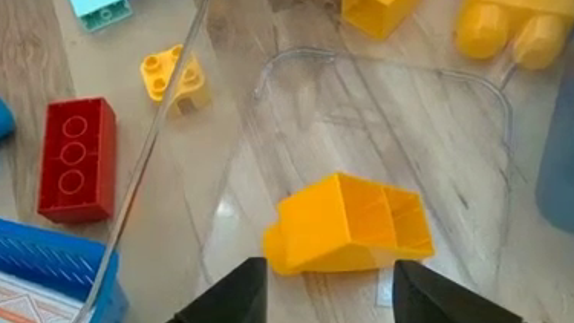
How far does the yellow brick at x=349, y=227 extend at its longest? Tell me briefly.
Maybe 0.074 m.

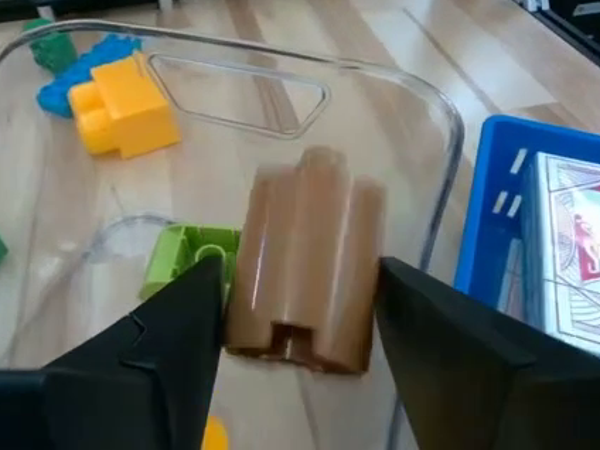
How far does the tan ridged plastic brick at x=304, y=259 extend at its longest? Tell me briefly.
Maybe 0.044 m.

